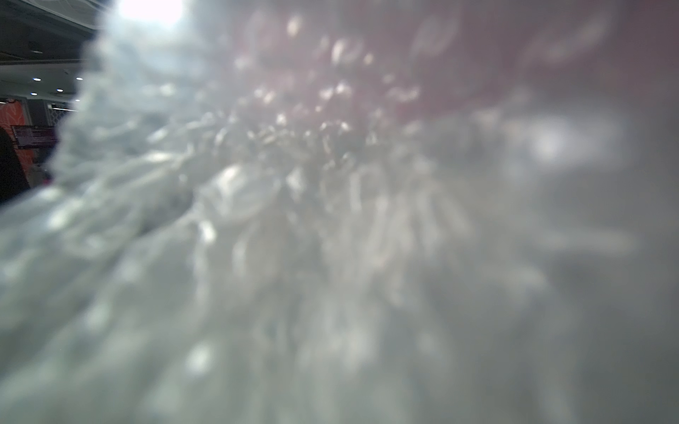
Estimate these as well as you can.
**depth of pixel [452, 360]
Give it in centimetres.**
7.7 centimetres

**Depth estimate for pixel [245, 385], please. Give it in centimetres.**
8.0 centimetres

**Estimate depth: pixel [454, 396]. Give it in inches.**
2.5 inches

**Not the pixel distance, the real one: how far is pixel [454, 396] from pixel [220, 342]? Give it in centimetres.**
8.2 centimetres

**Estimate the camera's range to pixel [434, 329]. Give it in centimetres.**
8.5 centimetres

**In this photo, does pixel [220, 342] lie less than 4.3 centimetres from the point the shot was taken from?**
no

